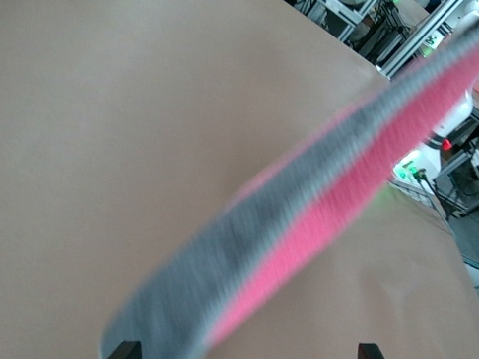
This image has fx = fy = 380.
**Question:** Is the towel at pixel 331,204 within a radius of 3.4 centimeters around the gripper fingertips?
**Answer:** nope

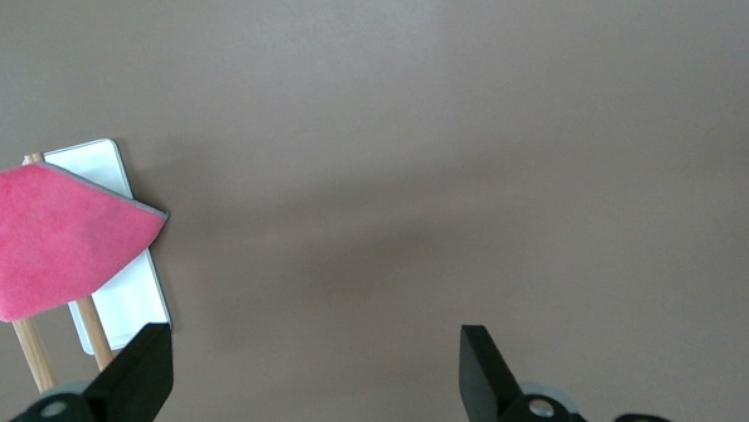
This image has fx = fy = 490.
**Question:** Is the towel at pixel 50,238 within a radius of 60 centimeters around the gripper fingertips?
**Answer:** yep

